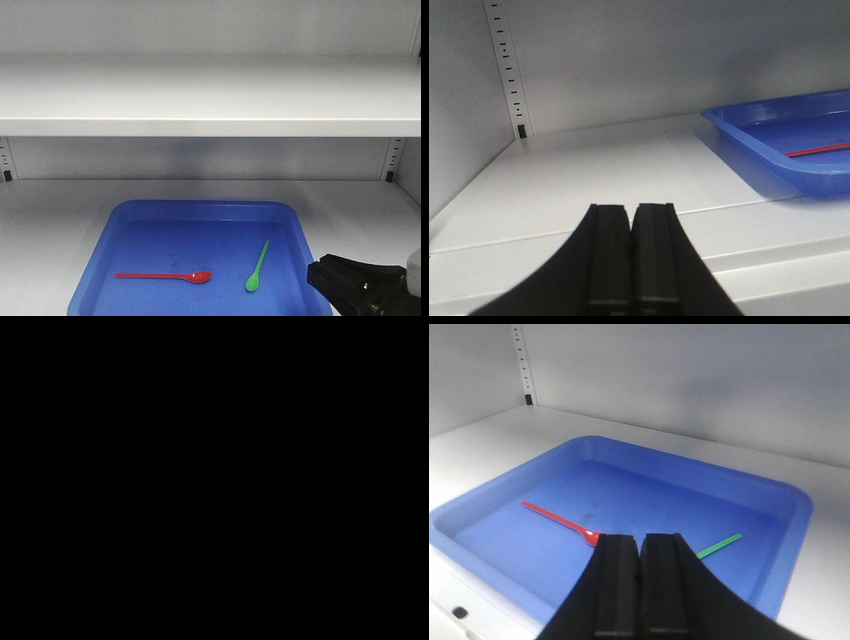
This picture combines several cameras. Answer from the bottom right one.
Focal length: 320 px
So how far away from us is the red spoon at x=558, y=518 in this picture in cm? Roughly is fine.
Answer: 36
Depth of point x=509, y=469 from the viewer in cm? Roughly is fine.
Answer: 48
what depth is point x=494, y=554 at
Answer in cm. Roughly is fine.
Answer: 31
